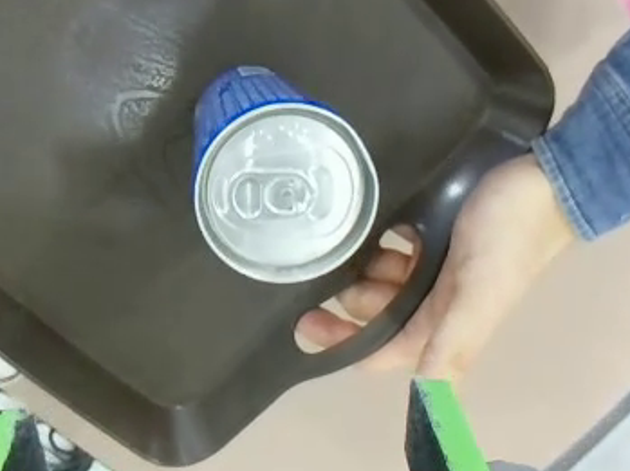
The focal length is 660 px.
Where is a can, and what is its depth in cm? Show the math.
Pixel: (284, 172)
Edges: (194, 175), (376, 175)
Size in the image = 376 - 194 = 182 px
True size ≈ 5.1 cm
Depth = focal length * true size / size in the image = 660 * 5.1 / 182 = 18.5 cm
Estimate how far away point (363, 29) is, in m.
0.31
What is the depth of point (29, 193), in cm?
31.9
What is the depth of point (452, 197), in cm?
32.1
